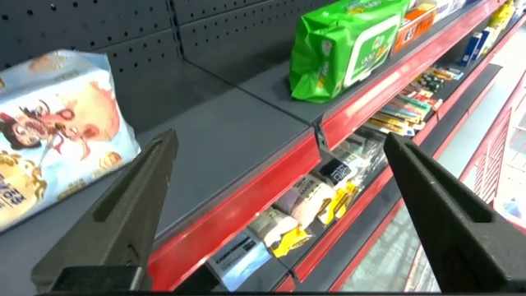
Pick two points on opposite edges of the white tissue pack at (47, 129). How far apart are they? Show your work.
Actual size ≈ 12.6 cm
Edge pixels: (23, 63), (71, 192)
Size in the image = √((71 - 23)² + (192 - 63)²) = 138 px
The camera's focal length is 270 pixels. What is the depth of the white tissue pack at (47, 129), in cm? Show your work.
Distance = focal length × actual size / size in the image = 270 × 12.6 / 138 = 24.7 cm
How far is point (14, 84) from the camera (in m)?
0.23
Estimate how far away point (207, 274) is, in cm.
62.3
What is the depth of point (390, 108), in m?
1.03
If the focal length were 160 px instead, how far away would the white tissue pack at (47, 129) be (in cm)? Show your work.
Distance = focal length × actual size / size in the image = 160 × 12.6 / 138 = 14.6 cm
